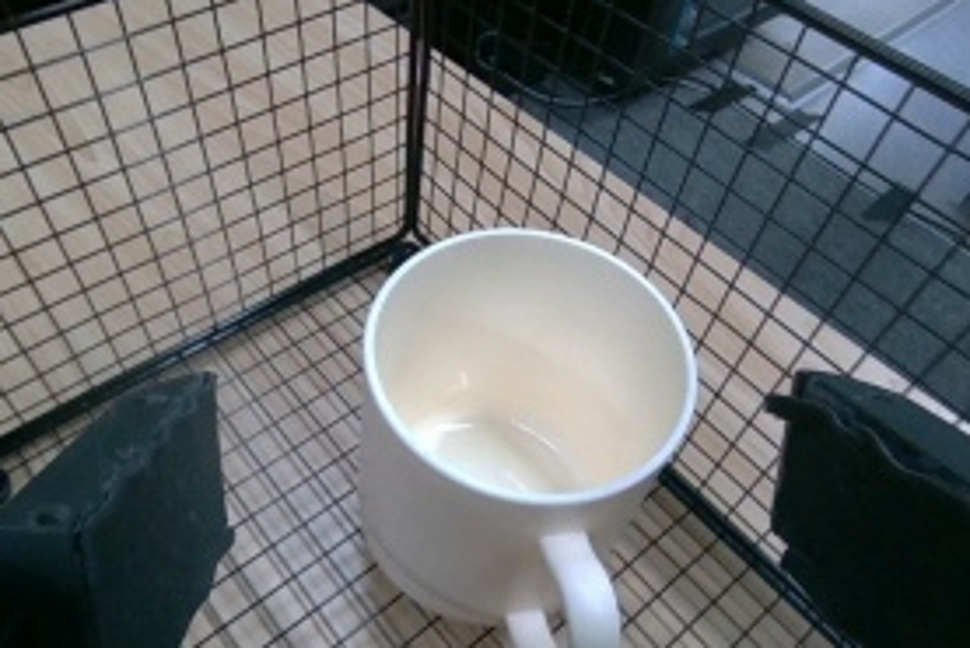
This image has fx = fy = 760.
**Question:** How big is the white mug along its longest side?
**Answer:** 11.0 cm

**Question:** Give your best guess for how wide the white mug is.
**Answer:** 6.4 cm

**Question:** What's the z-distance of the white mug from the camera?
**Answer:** 23.7 cm

